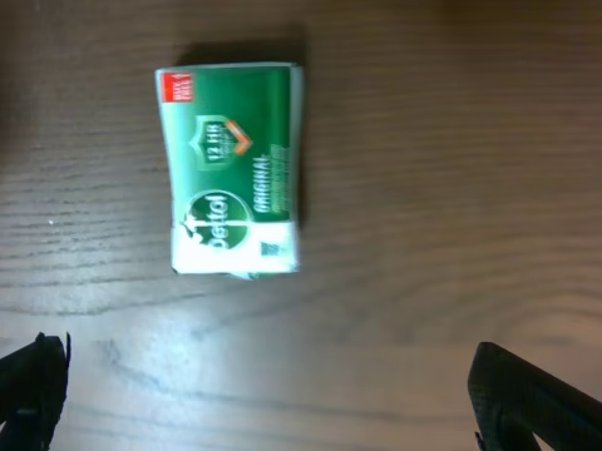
11 centimetres: is pixel [417, 34] farther than that from the camera? (yes/no)

yes

Between pixel [483, 338] and pixel [411, 36], which is at greater depth?

pixel [483, 338]

How far are pixel [117, 83] and pixel [483, 338] from each other? No need to be exact. Spell it out.

twenty-three centimetres

From the camera's viewpoint, is pixel [442, 103] closer in than pixel [521, 391]? (yes/no)

no

